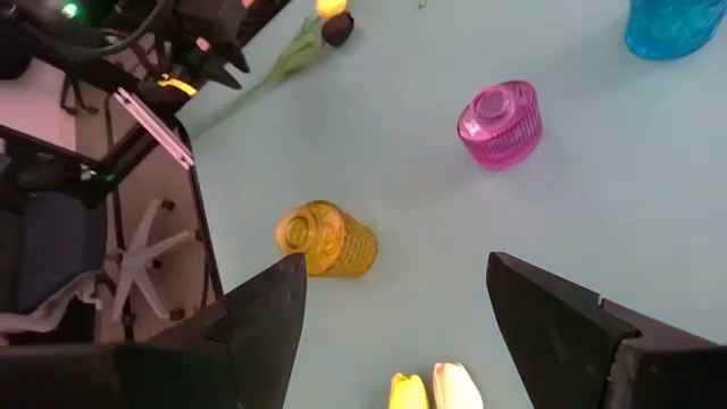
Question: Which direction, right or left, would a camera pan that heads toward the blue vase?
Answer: Right.

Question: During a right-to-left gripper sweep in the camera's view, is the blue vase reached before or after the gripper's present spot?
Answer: Before.

